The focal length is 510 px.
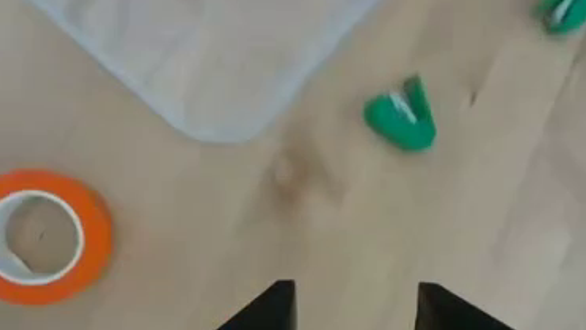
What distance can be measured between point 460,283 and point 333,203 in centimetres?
9.1

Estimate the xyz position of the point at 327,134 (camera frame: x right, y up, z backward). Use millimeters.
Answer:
(19, 17, -286)

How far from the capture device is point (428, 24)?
0.304 m

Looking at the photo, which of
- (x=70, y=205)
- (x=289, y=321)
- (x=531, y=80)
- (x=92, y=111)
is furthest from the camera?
(x=531, y=80)

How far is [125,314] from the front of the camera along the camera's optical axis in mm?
257

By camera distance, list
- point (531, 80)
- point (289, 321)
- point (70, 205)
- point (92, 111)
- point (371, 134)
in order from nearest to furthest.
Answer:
point (289, 321)
point (70, 205)
point (92, 111)
point (371, 134)
point (531, 80)

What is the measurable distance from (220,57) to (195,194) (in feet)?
0.239

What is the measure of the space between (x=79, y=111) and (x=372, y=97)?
15.5 centimetres

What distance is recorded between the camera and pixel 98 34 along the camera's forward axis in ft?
0.870

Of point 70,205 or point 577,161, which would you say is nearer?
point 70,205

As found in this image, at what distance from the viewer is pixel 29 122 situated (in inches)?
10.03

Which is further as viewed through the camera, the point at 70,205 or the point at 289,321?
the point at 70,205

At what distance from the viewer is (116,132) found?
26.3 cm

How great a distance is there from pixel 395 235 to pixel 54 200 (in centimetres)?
17.7

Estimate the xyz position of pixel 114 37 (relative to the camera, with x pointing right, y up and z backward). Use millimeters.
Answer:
(-89, 64, -266)

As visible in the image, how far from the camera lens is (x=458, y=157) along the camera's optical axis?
30.2cm

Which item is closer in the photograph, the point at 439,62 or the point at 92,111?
the point at 92,111

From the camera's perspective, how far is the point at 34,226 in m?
0.251

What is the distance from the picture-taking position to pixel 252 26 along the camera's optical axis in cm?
28.2

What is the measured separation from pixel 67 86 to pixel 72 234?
7.3cm

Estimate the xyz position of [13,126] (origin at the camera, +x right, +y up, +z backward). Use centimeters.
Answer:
(-13.5, 1.8, -25.3)

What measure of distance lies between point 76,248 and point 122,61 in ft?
0.317

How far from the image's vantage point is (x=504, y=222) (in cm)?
30.5
